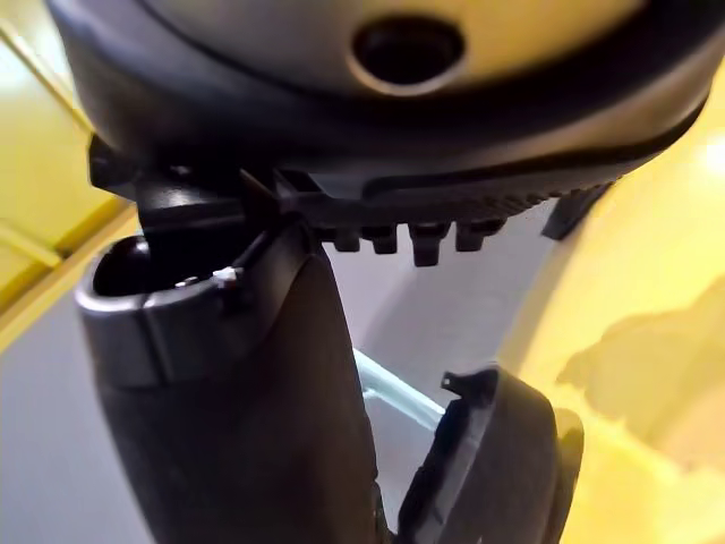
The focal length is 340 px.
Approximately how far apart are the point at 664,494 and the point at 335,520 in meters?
0.091

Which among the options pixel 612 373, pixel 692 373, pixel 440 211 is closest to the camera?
pixel 440 211

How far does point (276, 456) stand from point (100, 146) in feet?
0.233

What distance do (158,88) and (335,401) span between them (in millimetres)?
59

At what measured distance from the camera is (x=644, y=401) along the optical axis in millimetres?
122

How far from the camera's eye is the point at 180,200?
0.055 m

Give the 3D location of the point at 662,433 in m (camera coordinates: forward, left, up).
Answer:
(0.106, -0.092, -0.048)

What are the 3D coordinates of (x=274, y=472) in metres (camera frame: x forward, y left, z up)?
(0.056, 0.015, -0.031)

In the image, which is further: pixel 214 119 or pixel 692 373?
pixel 692 373

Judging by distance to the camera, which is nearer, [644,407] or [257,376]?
[257,376]

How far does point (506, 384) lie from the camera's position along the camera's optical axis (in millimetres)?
147

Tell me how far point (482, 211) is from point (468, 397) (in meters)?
0.110

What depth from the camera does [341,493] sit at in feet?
0.245

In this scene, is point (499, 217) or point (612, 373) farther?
point (612, 373)

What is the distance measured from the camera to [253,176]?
0.196ft

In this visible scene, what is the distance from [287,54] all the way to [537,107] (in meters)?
0.038

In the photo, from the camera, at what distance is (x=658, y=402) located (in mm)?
115

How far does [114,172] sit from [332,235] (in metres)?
0.052

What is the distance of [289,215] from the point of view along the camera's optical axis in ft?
0.209

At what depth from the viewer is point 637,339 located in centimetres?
14.6

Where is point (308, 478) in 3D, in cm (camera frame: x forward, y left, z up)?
(6.2, 1.1, -3.6)

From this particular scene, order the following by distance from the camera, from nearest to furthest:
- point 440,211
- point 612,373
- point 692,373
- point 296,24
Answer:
1. point 296,24
2. point 440,211
3. point 692,373
4. point 612,373

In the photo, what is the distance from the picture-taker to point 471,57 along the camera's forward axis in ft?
0.157
